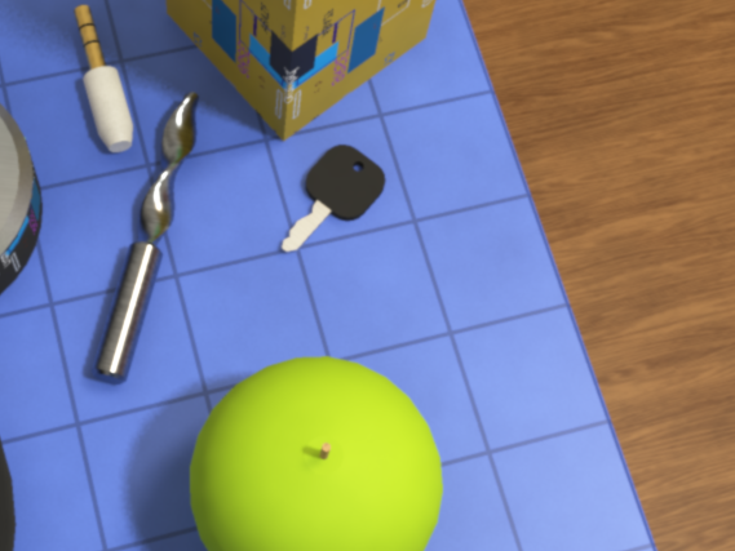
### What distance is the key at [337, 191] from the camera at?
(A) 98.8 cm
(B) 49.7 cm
B

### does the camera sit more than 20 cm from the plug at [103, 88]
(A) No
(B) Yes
B

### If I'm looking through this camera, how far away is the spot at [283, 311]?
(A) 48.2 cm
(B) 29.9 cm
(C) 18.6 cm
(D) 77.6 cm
A

